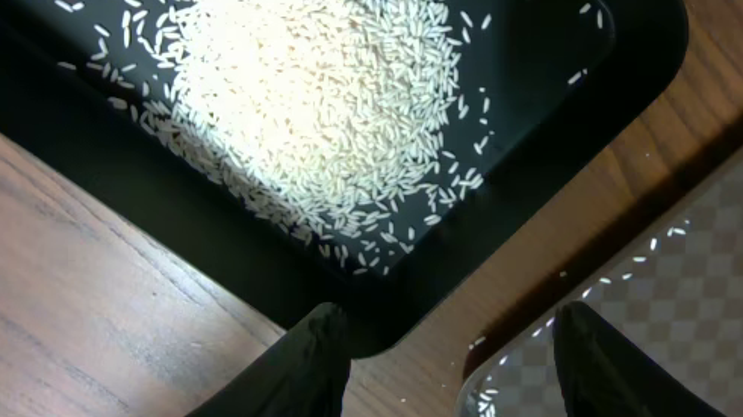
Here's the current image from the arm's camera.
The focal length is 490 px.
<question>whats the distance gripper tips -> the black tray near (556,121)</question>
<answer>approximately 13.2 centimeters</answer>
